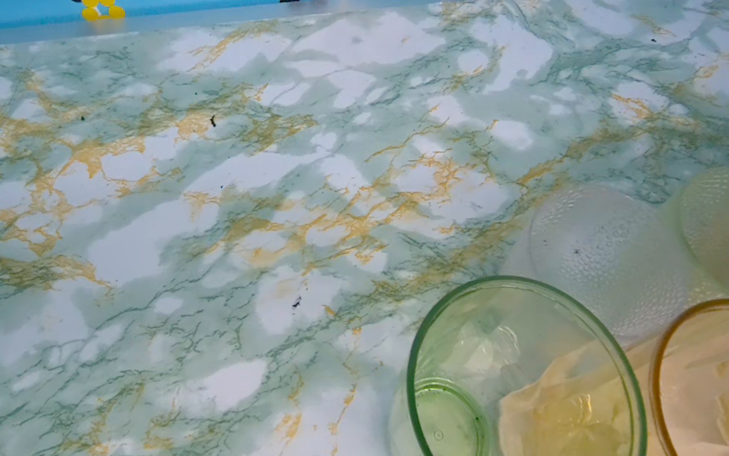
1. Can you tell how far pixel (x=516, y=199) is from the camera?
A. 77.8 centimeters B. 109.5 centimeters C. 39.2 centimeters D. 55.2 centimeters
C
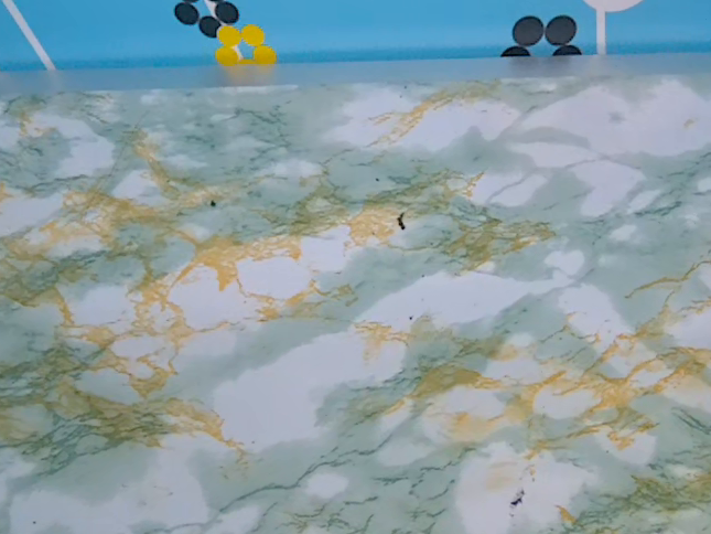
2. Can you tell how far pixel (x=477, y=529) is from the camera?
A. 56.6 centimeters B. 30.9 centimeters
B
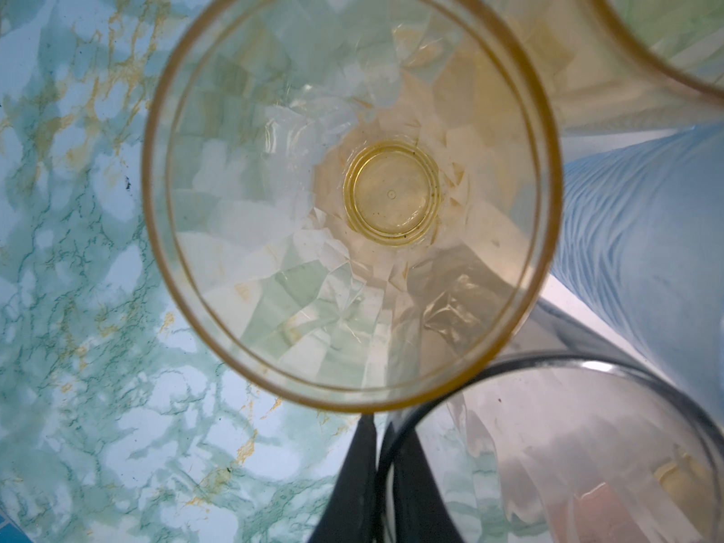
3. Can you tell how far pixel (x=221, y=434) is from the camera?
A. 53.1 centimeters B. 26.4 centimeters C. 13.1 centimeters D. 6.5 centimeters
B
